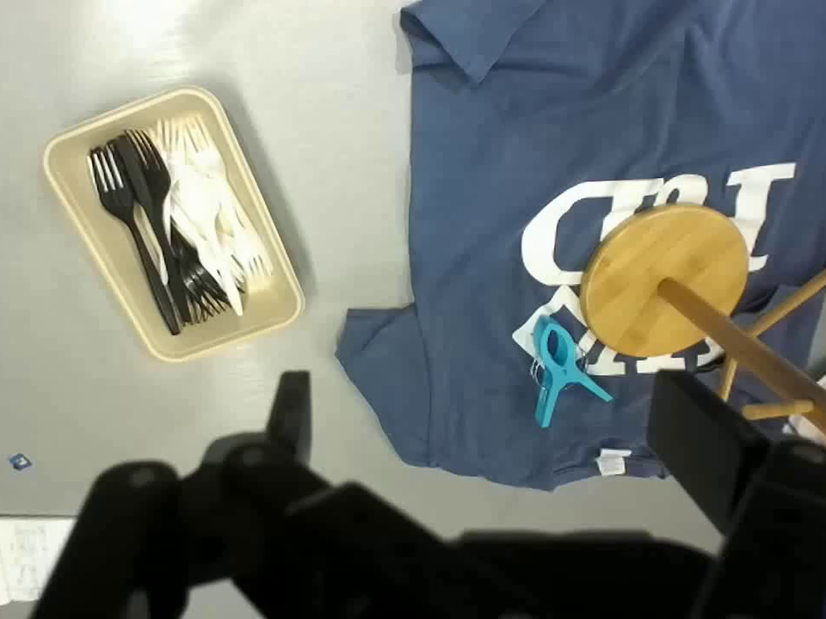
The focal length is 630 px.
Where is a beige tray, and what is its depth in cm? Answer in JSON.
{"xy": [274, 303], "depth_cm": 60.1}
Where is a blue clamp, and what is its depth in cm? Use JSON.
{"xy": [557, 362], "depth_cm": 67.4}
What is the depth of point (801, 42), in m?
0.556
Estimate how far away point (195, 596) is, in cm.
81.5
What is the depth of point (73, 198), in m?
0.538
